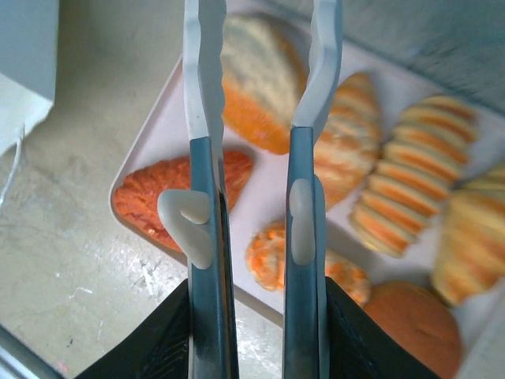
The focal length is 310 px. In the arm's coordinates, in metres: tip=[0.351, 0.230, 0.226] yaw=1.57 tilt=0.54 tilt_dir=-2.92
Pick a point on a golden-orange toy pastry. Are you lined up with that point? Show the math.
Golden-orange toy pastry: pixel (265, 250)
Going straight down, the gripper lands at: (257, 293)
Offset right in the image ≈ -0.017 m (measured parallel to the ground, though from here the point appears right of the landing spot)
Offset up in the image ≈ -0.015 m (measured parallel to the ground, though from here the point appears above the landing spot)
Image right, in the arm's axes = (cos(yaw), sin(yaw)) = (cos(1.57), sin(1.57)) = (0.001, 1.000)
Image up, in the arm's axes = (-sin(yaw), cos(yaw)) = (-1.000, 0.001)
Move = offset right × image right + offset up × image up = -0.017 × (0.001, 1.000) + (-0.015) × (-1.000, 0.001) = (0.015, -0.017) m
New position = tip + move = (0.351, 0.230) + (0.015, -0.017) = (0.366, 0.213) m
Distance to move = √(0.015² + (-0.017)²) = 0.023 m
Lined up (within 0.02 m)? 0.023 ≥ 0.02, so no
